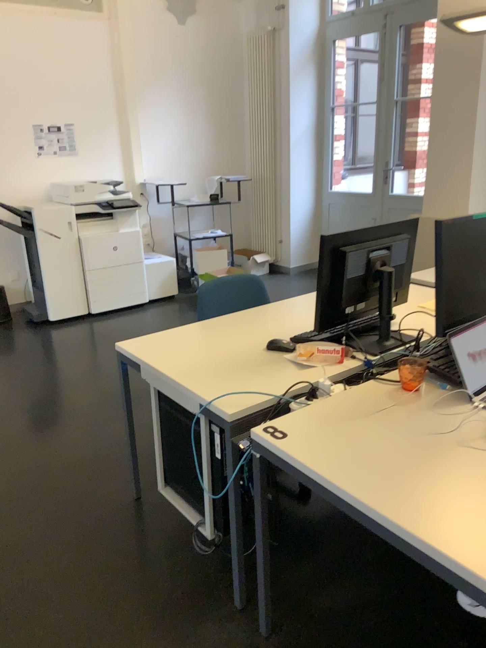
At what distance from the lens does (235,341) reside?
2.13 metres

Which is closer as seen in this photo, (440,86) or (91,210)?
(440,86)

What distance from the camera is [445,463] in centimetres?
129

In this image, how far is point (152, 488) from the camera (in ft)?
7.56

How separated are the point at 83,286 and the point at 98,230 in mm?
521

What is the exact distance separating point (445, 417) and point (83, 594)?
1366mm

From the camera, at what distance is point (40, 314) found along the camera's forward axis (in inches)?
186

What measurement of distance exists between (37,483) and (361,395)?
1649mm

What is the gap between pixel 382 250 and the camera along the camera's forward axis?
202 cm

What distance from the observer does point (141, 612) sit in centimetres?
180

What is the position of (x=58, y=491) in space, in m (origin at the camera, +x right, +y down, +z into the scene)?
(-0.83, 0.79, 2.43)

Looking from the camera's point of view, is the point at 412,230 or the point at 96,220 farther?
the point at 96,220

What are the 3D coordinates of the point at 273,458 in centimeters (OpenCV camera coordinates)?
(8, 37, 141)

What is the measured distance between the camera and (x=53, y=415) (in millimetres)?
3139

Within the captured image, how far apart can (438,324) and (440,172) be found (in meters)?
2.18

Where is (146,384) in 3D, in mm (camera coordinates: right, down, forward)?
(-351, 250, 1983)

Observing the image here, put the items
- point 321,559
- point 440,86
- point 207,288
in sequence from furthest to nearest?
point 440,86 > point 207,288 > point 321,559

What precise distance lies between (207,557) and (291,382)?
0.79 metres

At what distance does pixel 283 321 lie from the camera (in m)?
2.35

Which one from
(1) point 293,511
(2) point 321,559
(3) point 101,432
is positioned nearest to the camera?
(2) point 321,559

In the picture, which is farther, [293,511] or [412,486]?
[293,511]

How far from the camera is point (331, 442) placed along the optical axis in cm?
141

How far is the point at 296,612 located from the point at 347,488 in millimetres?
812
